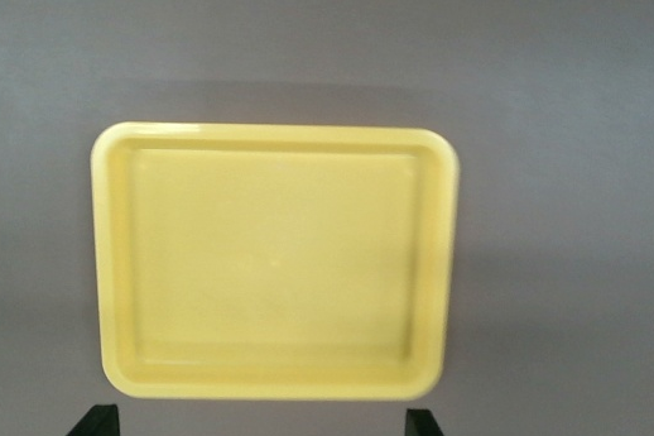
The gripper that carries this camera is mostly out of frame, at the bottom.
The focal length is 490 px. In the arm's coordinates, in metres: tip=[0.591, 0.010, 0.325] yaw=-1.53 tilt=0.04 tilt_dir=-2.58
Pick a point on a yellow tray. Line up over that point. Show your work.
Yellow tray: at (275, 258)
Spot straight below the gripper: (280, 254)
Gap right in the picture ≈ -0.004 m
Gap up in the picture ≈ -0.004 m
Picture right, in the arm's axes = (cos(yaw), sin(yaw)) = (cos(-1.53), sin(-1.53)) = (0.041, -0.999)
Picture up, in the arm's axes = (-sin(yaw), cos(yaw)) = (0.999, 0.041)
Move = gap right × picture right + gap up × picture up = -0.004 × (0.041, -0.999) + (-0.004) × (0.999, 0.041) = (-0.004, 0.004) m
Goal = tip + move = (0.591, 0.010) + (-0.004, 0.004) = (0.587, 0.014) m
Length of the move = √((-0.004)² + 0.004²) = 0.006 m
Already lined up (within 0.02 m)? 0.006 < 0.02, so yes
